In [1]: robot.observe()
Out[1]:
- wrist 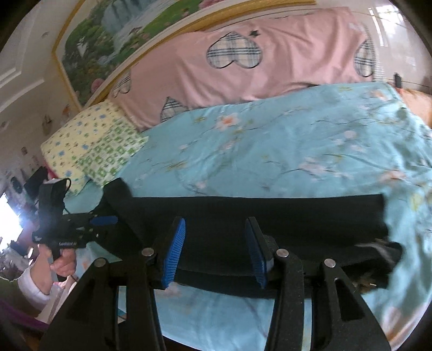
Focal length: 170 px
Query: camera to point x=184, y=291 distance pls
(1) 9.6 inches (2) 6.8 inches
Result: (2) 6.8 inches
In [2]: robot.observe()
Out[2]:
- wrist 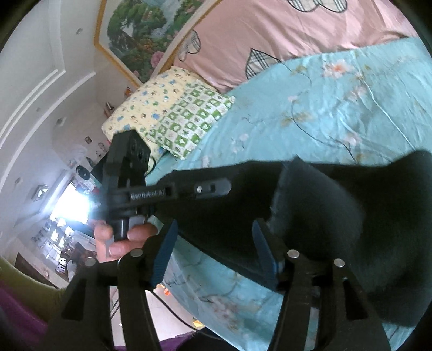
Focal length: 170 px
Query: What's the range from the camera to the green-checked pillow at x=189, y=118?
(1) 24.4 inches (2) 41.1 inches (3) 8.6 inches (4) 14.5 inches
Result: (1) 24.4 inches
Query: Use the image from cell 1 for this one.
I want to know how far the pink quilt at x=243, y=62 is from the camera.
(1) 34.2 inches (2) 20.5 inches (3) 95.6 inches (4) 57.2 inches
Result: (2) 20.5 inches
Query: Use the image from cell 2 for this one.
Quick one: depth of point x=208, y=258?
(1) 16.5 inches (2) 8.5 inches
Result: (2) 8.5 inches
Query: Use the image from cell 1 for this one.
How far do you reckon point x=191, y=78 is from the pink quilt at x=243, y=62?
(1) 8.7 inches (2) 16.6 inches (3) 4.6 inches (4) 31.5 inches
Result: (1) 8.7 inches
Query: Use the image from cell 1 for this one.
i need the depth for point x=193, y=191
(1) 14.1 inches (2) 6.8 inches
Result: (1) 14.1 inches
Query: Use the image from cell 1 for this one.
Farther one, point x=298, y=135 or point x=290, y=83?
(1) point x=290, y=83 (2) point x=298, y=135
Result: (1) point x=290, y=83
